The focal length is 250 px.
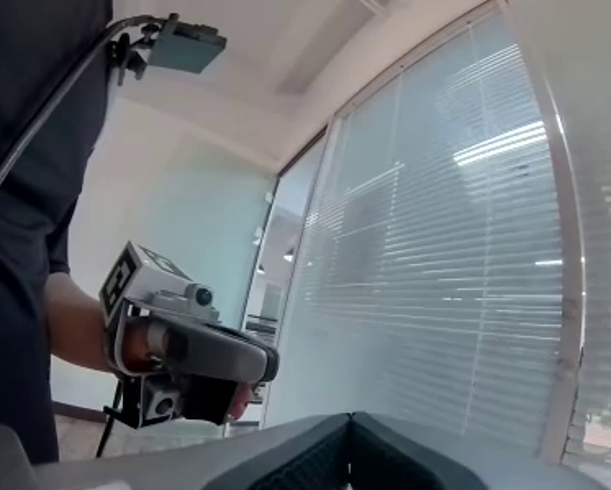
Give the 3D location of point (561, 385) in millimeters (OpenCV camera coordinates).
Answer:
(371, 193, 204)

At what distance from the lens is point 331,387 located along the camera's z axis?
2.267ft

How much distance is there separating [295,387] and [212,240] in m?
1.371

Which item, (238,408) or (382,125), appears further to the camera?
(382,125)

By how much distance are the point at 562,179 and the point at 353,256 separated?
62.4cm

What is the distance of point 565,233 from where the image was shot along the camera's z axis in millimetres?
279

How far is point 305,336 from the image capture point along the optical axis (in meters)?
0.922

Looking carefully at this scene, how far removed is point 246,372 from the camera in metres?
0.158

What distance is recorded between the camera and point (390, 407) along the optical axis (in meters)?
0.479

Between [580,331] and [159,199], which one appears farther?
[159,199]

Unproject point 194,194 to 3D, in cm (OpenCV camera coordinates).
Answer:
(-85.9, -40.4, 192.0)

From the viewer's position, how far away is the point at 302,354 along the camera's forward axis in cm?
89.8

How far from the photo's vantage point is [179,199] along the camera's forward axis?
6.148 ft

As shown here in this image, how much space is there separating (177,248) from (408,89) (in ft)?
5.714

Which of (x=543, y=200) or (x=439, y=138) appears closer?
(x=543, y=200)

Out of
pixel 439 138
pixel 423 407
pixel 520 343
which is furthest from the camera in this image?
pixel 439 138

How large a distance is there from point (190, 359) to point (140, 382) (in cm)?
7.9

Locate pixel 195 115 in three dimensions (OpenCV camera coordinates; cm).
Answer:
(-94.2, -110.4, 203.1)

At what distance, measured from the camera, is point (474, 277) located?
0.424m

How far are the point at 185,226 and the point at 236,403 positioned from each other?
1.878 metres

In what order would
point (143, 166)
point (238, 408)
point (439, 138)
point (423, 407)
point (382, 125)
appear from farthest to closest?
point (143, 166)
point (382, 125)
point (439, 138)
point (423, 407)
point (238, 408)

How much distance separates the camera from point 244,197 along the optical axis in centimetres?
206.2

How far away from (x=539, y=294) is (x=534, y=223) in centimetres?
13.6
